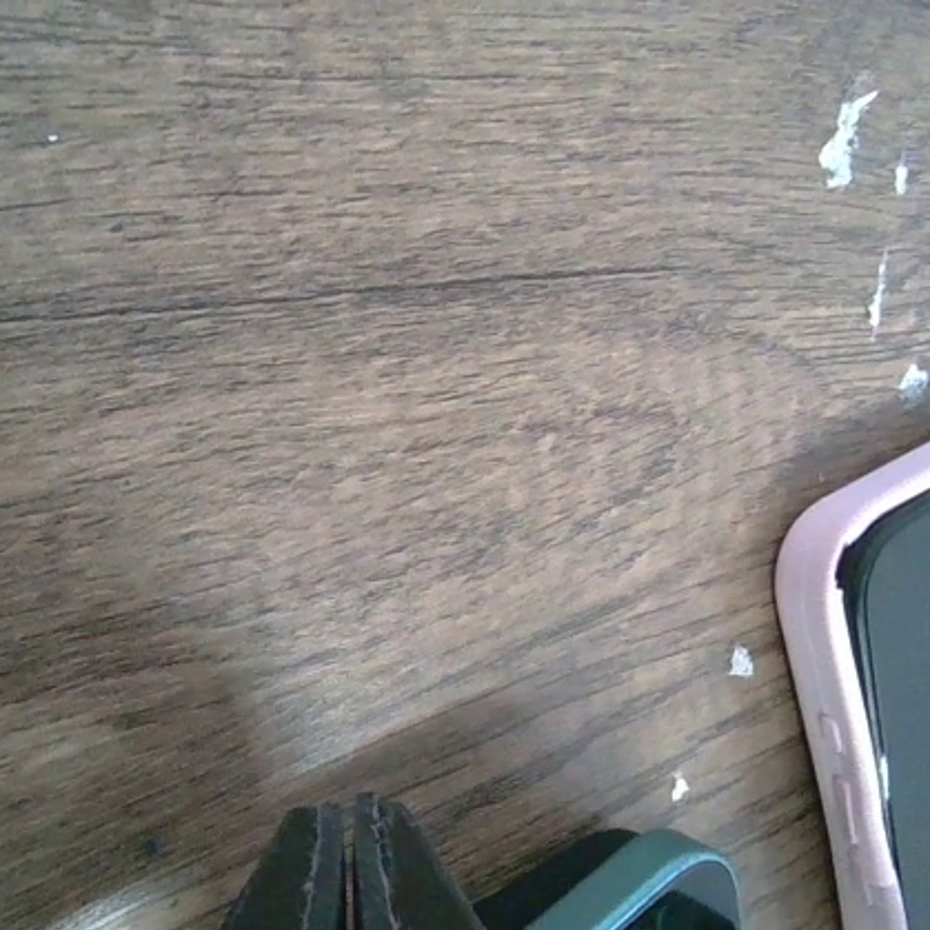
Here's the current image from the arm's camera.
How far is the phone seen at column 908, row 578 displaced vertically from the end effector's aim, in the end effector frame? up: 0.007 m
Does the end effector need a leftward or rightward shift to align with the phone seen at column 908, row 578? right
How far should you strafe to line up with the pink case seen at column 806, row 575? right: 0.073 m
